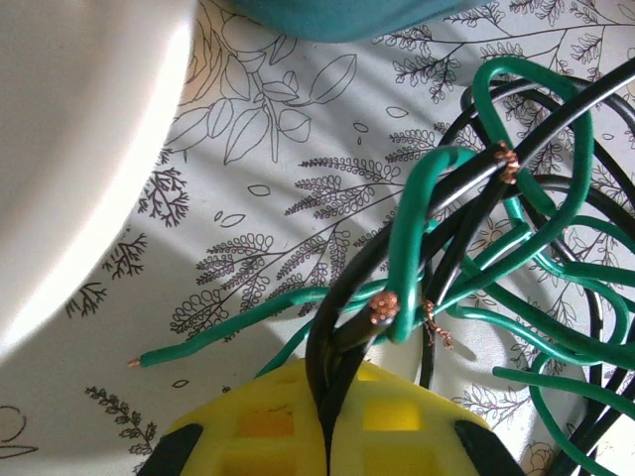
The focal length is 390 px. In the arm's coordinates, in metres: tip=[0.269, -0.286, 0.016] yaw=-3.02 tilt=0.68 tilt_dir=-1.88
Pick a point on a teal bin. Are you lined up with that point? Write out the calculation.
Teal bin: at (316, 20)
Where the gripper would land, going straight down: (324, 377)
Error right in the picture ≈ -0.007 m
Error up in the picture ≈ 0.085 m
Picture right, in the arm's axes = (cos(yaw), sin(yaw)) = (cos(-3.02), sin(-3.02)) = (-0.993, -0.121)
Picture up, in the arm's axes = (-sin(yaw), cos(yaw)) = (0.121, -0.993)
Move = error right × picture right + error up × picture up = -0.007 × (-0.993, -0.121) + 0.085 × (0.121, -0.993) = (0.017, -0.084) m
Target = tip + move = (0.269, -0.286) + (0.017, -0.084) = (0.286, -0.370) m
Length of the move = √(0.017² + (-0.084)²) = 0.086 m
Lined up (within 0.02 m)? 0.086 ≥ 0.02, so no
